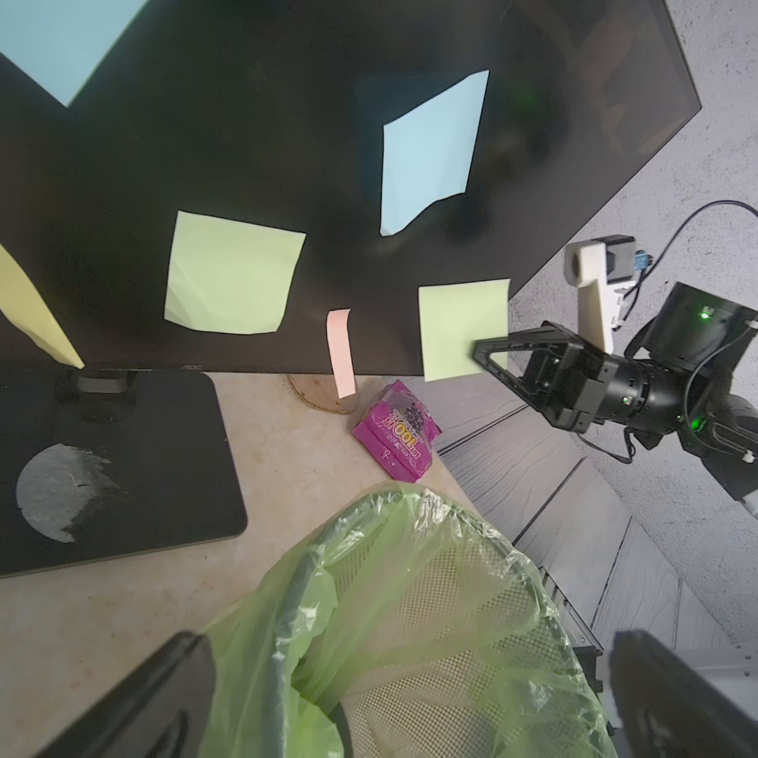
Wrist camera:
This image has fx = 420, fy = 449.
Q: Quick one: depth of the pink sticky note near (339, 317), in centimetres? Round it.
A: 36 centimetres.
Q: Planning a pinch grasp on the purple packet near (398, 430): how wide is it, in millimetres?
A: 139 millimetres.
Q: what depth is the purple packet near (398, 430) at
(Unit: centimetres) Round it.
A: 66 centimetres.
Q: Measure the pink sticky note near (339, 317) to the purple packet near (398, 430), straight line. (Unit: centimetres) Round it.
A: 33 centimetres.
